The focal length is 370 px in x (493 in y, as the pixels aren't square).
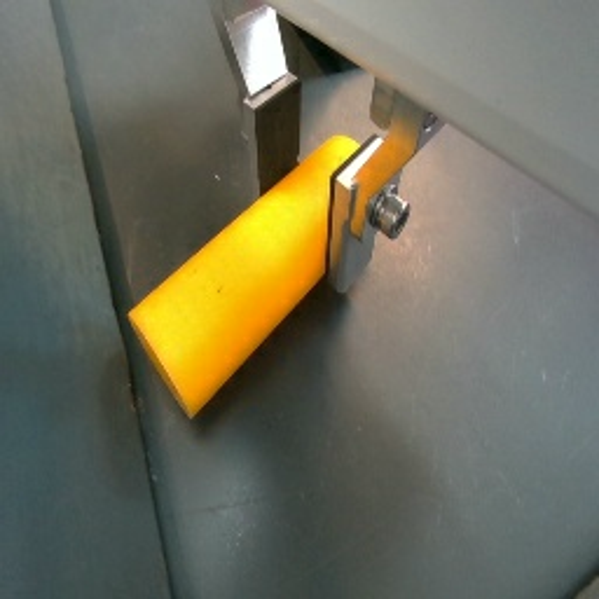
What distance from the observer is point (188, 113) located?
0.194m

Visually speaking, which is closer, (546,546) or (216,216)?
(546,546)

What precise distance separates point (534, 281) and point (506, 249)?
0.053 ft

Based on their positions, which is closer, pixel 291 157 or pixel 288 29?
pixel 291 157

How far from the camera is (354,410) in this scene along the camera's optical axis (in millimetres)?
132

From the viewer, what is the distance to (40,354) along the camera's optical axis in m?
0.103

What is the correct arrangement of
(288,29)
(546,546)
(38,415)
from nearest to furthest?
(38,415) < (546,546) < (288,29)

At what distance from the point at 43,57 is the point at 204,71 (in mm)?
79

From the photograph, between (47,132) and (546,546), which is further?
(47,132)

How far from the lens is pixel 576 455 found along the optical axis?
13.0 cm

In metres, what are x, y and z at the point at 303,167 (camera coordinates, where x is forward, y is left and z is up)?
(0.144, -0.004, 0.039)

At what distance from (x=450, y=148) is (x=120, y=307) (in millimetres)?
173

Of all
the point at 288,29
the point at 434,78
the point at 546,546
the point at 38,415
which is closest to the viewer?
the point at 434,78

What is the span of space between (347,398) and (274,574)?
49 mm

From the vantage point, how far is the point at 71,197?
0.142 meters

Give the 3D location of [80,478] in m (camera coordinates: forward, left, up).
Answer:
(0.094, 0.055, -0.035)

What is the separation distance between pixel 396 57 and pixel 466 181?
14.1 cm

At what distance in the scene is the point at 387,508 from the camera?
119 mm

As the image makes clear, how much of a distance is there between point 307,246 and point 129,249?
0.080 meters

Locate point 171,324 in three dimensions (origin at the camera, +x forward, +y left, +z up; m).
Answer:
(0.112, 0.037, -0.006)

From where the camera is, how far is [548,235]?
17.3cm

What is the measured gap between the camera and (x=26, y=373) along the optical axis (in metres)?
0.098

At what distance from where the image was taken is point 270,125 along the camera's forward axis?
0.131 metres
